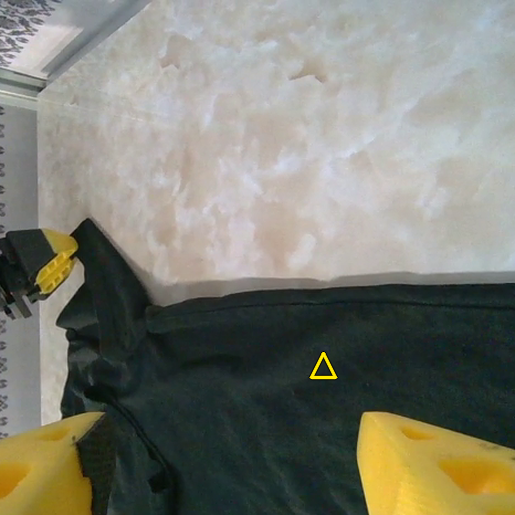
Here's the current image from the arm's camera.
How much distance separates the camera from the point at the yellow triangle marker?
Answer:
9.7 inches
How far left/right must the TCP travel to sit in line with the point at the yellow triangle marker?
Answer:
2.0 inches right
